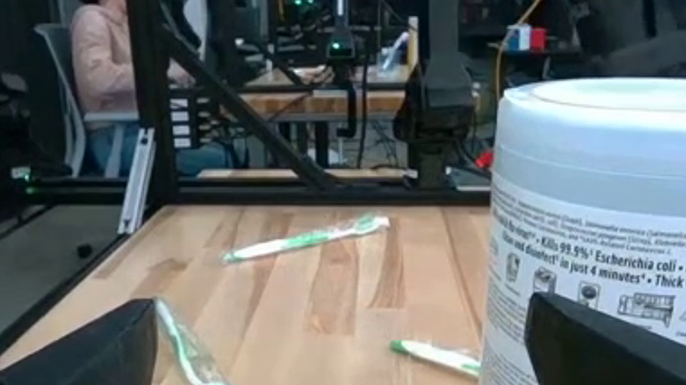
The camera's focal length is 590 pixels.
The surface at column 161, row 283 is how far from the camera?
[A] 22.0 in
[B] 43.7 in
[A]
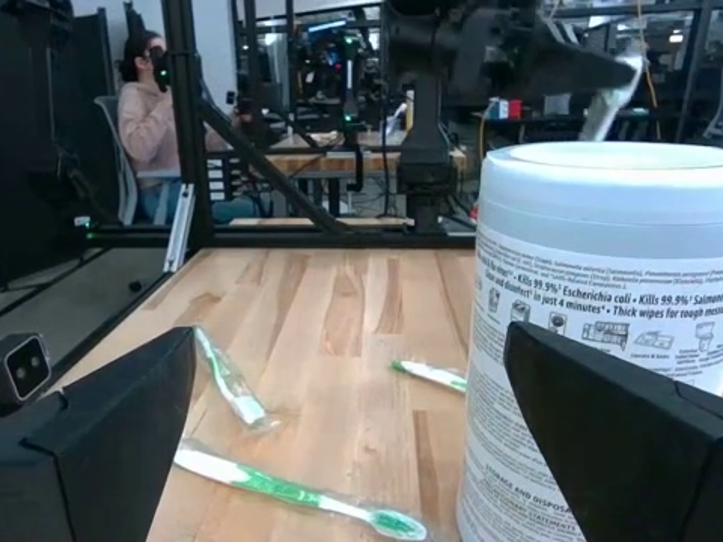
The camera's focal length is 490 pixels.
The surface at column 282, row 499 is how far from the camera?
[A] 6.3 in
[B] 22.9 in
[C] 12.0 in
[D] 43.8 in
[C]
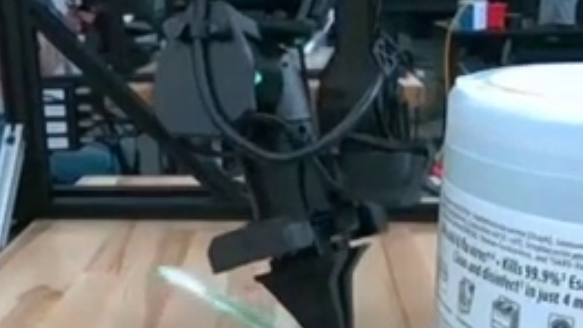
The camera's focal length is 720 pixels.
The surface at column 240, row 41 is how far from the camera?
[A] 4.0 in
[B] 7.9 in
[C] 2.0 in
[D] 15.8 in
[D]
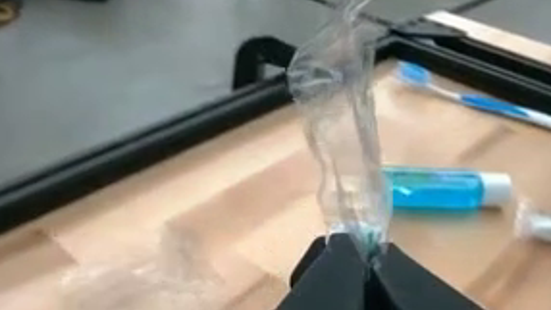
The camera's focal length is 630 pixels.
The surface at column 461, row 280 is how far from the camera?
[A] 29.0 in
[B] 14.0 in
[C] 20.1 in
[B]
